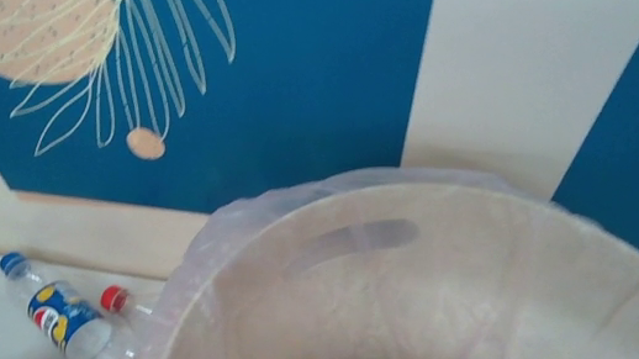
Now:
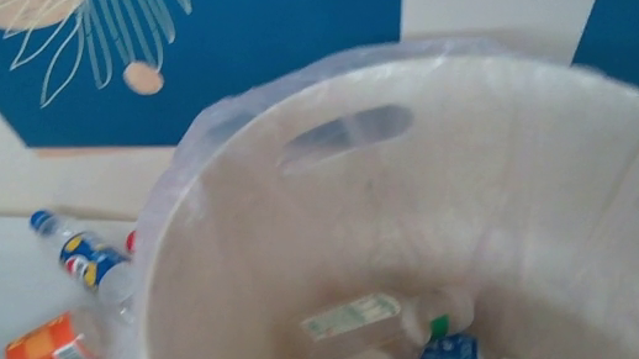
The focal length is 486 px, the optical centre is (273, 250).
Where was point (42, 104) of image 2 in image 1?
[35, 152]
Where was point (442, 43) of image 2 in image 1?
[457, 174]
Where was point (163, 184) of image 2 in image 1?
[175, 283]
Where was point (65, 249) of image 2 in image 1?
[36, 299]
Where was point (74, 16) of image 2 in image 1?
[87, 79]
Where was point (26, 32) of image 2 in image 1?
[33, 86]
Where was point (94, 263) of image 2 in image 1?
[65, 317]
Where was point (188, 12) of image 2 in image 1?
[202, 93]
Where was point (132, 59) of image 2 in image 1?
[137, 125]
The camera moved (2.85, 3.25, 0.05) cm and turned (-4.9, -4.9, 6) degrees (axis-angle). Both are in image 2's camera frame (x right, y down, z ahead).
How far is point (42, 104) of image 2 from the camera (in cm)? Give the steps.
In image 1: (35, 152)
Lens distortion: small
Without the rotation = (35, 152) rotated by (4.9, 4.9, -6) degrees = (70, 136)
Disparity in y = 136 - 104 = 32 px
Pixels from centre = 136 - 250 = -114 px
Depth = (focal length × move down - pixels from centre × move ahead) / disparity = (486 × 3.25 - (-114) × 0.05) / 32 = (1579.5 - (-5.7)) / 32 = 1585.2 / 32 = 49.5 cm
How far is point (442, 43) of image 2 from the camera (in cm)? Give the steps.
In image 1: (457, 174)
Lens distortion: small
Without the rotation = (457, 174) rotated by (4.9, 4.9, -6) degrees = (498, 105)
Disparity in y = 105 - 43 = 62 px
Pixels from centre = 105 - 250 = -145 px
Depth = (focal length × move down - pixels from centre × move ahead) / disparity = (486 × 3.25 - (-145) × 0.05) / 62 = (1579.5 - (-7.25)) / 62 = 1586.75 / 62 = 25.6 cm
